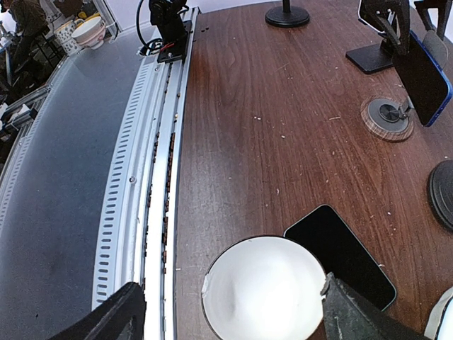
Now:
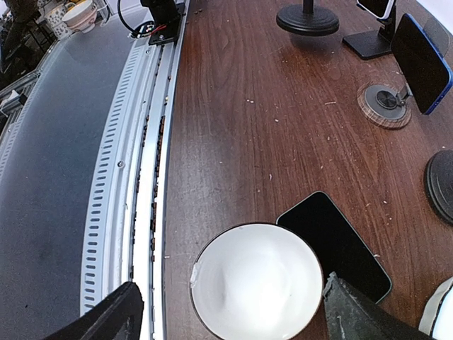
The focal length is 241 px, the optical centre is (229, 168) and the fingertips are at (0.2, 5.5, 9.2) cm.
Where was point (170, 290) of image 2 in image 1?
[181, 300]
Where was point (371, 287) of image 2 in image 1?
[376, 295]
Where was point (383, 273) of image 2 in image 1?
[388, 282]
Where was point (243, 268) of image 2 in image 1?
[252, 279]
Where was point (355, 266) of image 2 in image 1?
[360, 276]
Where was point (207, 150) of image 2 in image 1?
[217, 166]
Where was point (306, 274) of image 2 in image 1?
[314, 284]
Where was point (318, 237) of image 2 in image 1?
[324, 248]
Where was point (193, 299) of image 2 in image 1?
[204, 309]
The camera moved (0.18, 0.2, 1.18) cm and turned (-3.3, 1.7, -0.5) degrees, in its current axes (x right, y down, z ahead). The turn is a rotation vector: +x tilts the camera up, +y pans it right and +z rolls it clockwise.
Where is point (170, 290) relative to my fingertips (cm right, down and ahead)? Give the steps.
Same point in image 1: (181, 300)
Lens distortion: too large to triangulate
Depth ≈ 24.9 cm
Right of the camera ≈ -6.8 cm
Down from the camera ≈ 14.1 cm
Offset = (right, down, depth) − fingertips = (-6.8, 14.1, 24.9) − (0.2, 5.5, 9.2) = (-7.0, 8.6, 15.7) cm
Between the fingers? no
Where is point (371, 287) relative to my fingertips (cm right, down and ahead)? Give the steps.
Same point in image 1: (376, 295)
Lens distortion: too large to triangulate
Depth ≈ 20.6 cm
Right of the camera ≈ 15.2 cm
Down from the camera ≈ 12.8 cm
Offset = (right, down, depth) − fingertips = (15.2, 12.8, 20.6) − (0.2, 5.5, 9.2) = (15.0, 7.3, 11.4) cm
Between the fingers? no
